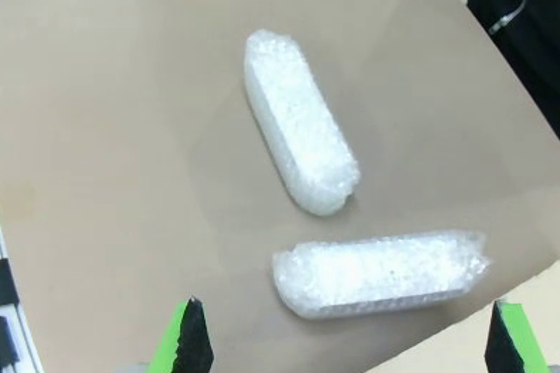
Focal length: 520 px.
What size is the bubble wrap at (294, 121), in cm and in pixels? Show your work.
Physical span ~ 17.8 cm
Edge pixels: (252, 36), (338, 209)
Apparent span = sqrt((338 - 252)**2 + (209 - 36)**2) = 193 px
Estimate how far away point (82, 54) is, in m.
0.53
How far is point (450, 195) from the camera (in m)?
0.52
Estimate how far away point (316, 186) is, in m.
0.43
